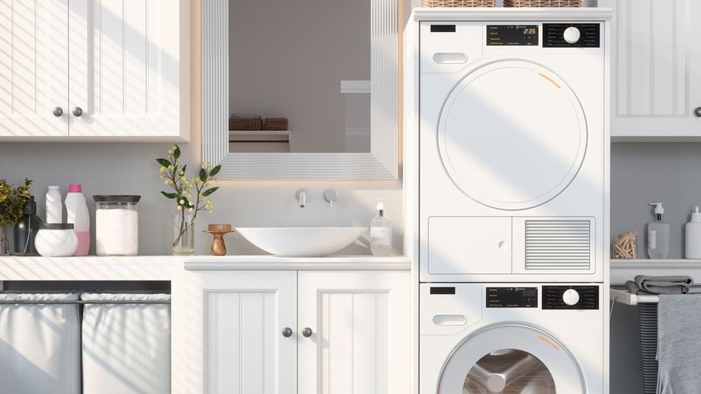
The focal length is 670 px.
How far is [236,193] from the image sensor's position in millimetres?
2663

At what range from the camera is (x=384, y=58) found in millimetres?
2656

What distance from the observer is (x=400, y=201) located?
2.70m

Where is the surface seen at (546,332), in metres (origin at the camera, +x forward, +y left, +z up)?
(2.18, -0.63, -0.44)

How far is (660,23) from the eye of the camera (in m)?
2.43

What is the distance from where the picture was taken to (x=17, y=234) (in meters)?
2.47

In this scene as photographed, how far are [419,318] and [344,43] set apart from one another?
1125mm

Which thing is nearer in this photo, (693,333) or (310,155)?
(693,333)

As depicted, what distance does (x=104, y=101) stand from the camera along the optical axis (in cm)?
238

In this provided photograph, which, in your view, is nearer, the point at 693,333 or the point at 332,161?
the point at 693,333

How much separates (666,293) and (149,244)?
1880 mm

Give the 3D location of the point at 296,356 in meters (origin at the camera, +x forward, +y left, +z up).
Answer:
(2.24, 0.18, -0.54)

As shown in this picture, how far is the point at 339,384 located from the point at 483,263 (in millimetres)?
629

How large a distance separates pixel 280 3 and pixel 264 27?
0.37 ft

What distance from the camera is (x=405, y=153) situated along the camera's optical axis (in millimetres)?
2401

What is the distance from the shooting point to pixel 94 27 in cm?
237

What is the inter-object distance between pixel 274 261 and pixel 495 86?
0.92m

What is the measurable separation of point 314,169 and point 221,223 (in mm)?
430

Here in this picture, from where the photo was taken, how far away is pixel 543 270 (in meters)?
2.18

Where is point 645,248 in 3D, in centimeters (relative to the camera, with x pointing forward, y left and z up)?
(267, -114, -20)
